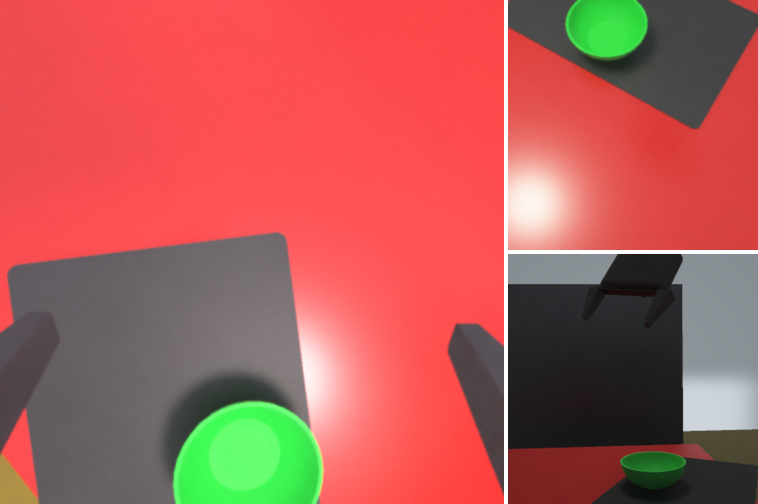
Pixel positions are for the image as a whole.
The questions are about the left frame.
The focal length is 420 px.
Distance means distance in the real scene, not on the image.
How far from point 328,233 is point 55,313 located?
0.797 feet

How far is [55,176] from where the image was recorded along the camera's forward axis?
0.352 meters

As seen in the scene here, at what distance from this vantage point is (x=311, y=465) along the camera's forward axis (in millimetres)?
345

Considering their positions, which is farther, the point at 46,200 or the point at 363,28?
the point at 363,28

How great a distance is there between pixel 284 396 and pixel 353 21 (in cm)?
34.9

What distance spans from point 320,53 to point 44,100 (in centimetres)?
24.2

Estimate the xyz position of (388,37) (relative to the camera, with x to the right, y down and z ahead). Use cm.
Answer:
(12.9, -20.2, 39.0)

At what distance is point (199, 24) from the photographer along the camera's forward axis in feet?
1.204

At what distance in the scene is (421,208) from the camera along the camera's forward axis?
0.394 meters

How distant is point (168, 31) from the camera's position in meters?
0.364

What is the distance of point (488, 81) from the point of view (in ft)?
1.322

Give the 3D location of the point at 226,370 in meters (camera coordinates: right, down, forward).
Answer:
(-0.022, 0.103, 0.367)

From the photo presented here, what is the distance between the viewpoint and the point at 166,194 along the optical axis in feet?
1.192

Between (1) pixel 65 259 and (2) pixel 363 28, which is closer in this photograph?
(1) pixel 65 259

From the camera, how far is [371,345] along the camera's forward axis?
1.269 feet

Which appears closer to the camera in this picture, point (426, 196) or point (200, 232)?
point (200, 232)

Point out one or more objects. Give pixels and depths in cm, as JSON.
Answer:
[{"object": "bowl", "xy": [249, 459], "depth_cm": 36.6}]

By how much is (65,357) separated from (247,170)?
219 millimetres
